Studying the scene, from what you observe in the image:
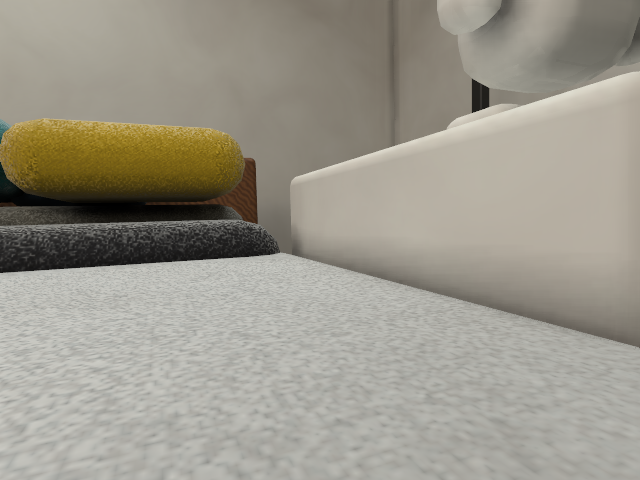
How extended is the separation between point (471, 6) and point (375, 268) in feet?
1.020

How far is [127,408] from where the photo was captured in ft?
0.434

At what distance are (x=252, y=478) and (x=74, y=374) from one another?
110 millimetres

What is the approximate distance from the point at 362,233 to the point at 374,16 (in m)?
2.002

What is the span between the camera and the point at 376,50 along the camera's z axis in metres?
2.085

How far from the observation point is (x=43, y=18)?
151.9 centimetres

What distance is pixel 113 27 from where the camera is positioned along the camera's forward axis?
161.1 cm

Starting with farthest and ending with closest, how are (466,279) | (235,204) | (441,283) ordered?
(235,204), (441,283), (466,279)

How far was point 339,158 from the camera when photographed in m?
2.033

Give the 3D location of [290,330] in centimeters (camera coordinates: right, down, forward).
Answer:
(-1.7, 5.1, 21.8)

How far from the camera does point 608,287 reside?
21.6 centimetres

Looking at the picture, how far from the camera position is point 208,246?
609 millimetres

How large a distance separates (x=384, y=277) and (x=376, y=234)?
5.0 cm

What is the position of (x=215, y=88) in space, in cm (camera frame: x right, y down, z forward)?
(-48.0, -69.6, 177.8)

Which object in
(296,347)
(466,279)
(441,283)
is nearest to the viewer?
(296,347)

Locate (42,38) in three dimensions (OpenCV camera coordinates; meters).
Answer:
(-1.090, -0.791, 1.521)

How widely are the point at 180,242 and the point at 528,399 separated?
0.552 m

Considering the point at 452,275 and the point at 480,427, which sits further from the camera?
the point at 452,275

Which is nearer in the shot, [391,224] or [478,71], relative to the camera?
[391,224]

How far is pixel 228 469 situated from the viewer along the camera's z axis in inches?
3.89

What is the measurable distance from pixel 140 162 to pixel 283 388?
700mm

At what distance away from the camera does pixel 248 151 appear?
1.850 metres

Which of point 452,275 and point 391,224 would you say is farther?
point 391,224
